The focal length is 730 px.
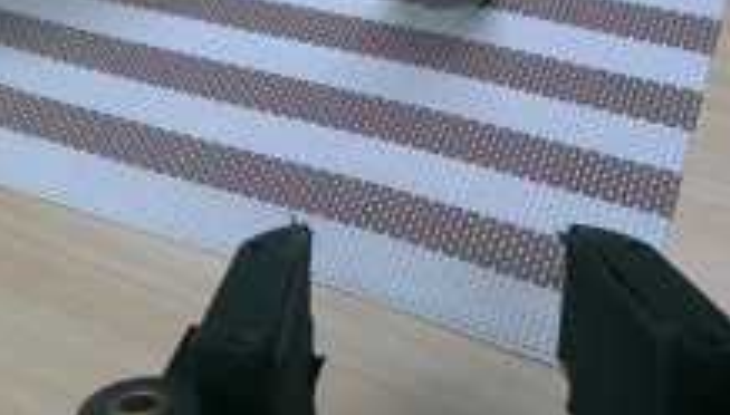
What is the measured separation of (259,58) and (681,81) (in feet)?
0.325

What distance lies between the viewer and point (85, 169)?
0.560 feet

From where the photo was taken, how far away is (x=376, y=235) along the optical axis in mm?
152

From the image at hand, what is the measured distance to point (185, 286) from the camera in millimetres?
152

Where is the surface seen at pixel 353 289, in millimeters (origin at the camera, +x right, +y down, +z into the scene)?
(-2, 17, 147)

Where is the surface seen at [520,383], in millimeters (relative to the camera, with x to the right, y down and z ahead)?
(29, 33, 133)

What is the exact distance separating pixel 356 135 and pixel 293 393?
0.298 ft

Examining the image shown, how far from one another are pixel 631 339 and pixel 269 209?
0.334 ft

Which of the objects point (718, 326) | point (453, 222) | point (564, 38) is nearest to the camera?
point (718, 326)

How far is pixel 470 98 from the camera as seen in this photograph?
6.60 inches

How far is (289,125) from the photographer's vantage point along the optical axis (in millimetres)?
170

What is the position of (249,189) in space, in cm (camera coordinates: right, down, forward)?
(-2.6, -0.4, 16.2)

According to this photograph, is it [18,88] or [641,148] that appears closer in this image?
[641,148]

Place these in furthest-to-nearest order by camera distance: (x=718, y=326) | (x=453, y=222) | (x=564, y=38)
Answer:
1. (x=564, y=38)
2. (x=453, y=222)
3. (x=718, y=326)

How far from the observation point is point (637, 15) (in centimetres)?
17.5

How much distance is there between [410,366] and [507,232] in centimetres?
3.4

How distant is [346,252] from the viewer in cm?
15.1

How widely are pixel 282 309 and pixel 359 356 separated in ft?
0.196

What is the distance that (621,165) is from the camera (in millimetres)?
154

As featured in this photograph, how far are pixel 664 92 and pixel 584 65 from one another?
19 millimetres

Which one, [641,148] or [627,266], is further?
[641,148]

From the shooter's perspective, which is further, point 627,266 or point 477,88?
point 477,88

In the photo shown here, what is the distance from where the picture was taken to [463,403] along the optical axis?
13.2 cm
